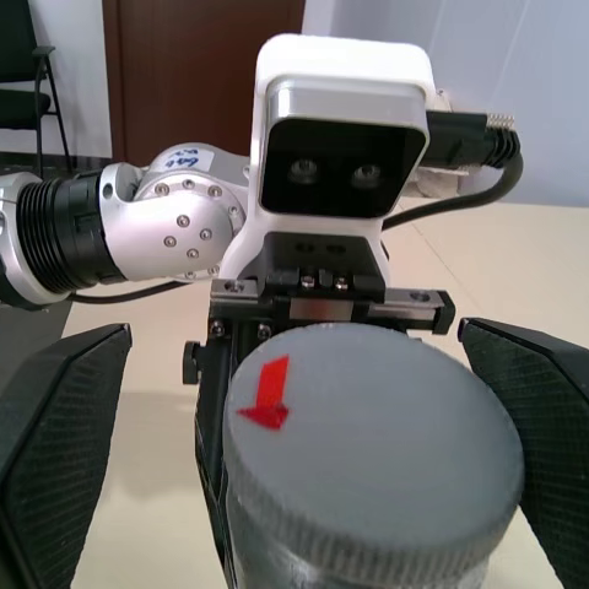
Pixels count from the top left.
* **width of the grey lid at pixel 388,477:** 0.046 meters
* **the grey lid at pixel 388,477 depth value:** 0.070 meters
